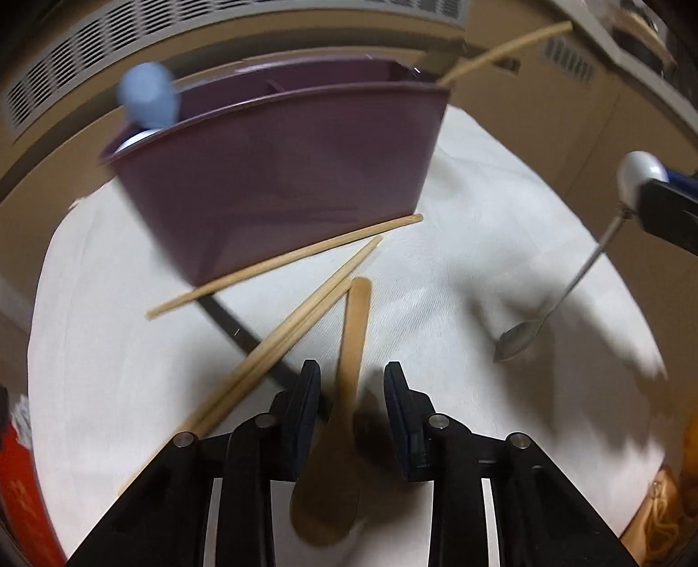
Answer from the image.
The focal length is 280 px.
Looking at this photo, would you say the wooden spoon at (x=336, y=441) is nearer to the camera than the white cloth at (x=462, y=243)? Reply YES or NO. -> YES
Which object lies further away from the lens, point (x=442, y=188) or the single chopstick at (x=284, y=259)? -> It's point (x=442, y=188).
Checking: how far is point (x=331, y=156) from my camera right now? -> About 12.2cm.
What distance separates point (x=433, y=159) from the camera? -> The depth is 23.6cm.
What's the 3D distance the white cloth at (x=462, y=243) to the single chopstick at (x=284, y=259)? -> It comes to 12.2cm.
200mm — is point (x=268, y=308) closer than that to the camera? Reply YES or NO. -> YES
